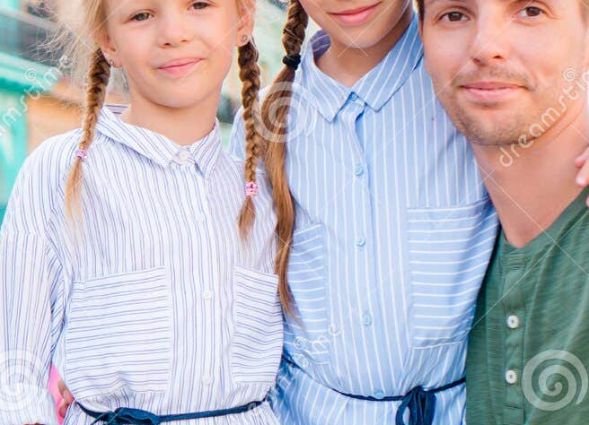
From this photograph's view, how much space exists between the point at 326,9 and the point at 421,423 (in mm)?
660

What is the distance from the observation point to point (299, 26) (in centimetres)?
239

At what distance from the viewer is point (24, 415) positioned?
1.84m

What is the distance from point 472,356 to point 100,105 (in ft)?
2.31

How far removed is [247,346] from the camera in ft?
6.32

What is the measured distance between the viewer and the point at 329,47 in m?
2.22

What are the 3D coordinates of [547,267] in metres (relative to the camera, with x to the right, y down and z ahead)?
(0.33, 0.07, 1.77)

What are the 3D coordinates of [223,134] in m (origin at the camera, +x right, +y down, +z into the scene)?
(-0.12, -0.13, 2.28)

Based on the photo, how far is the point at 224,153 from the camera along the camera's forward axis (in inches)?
81.1

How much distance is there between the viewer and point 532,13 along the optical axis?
5.93 feet

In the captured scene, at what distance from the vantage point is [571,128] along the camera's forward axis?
1830mm

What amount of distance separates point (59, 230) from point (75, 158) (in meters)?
0.11

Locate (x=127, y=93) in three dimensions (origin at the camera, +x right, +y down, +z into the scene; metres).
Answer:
(-0.29, -0.21, 2.30)

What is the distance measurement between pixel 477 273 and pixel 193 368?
0.43 metres

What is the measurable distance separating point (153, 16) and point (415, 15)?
0.47 meters

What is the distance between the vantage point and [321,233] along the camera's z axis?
2007mm

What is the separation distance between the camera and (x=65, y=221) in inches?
75.9

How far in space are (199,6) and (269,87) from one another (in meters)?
0.29
